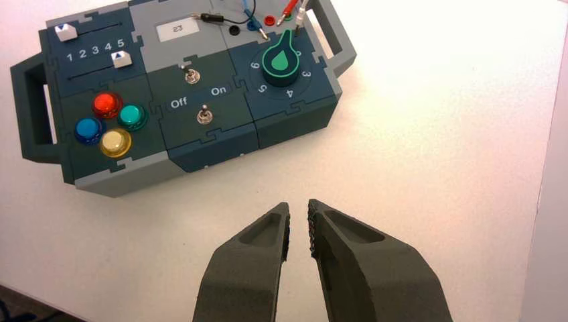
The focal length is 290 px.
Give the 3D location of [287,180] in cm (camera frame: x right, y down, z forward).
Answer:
(0.7, 2.9, 39.2)

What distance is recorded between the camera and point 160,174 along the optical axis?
34.4 centimetres

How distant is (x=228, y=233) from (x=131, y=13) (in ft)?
1.000

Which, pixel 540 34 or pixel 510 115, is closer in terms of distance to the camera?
pixel 510 115

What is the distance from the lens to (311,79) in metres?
0.334

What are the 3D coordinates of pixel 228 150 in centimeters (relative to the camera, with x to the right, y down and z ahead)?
(-6.5, -1.1, 34.7)

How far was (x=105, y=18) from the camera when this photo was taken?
35.1cm

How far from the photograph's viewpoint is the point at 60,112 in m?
0.318

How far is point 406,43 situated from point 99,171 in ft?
1.533

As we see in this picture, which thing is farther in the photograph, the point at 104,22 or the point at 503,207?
the point at 503,207

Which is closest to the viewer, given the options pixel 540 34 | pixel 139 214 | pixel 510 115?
pixel 139 214

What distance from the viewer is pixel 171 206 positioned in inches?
14.94

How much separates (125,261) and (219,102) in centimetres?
23.7

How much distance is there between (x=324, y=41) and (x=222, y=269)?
438 millimetres

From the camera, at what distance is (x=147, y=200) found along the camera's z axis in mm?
381

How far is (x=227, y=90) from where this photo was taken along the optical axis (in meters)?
0.330

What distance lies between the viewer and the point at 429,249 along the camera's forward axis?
372 millimetres

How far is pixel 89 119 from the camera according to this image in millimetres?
308

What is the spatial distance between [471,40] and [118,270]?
0.622 m

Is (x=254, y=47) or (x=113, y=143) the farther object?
(x=254, y=47)

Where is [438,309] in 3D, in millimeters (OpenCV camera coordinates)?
(39, 37, 70)

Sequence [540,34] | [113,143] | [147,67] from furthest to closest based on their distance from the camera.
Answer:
[540,34] → [147,67] → [113,143]

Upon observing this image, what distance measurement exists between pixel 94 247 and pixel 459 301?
47.2cm
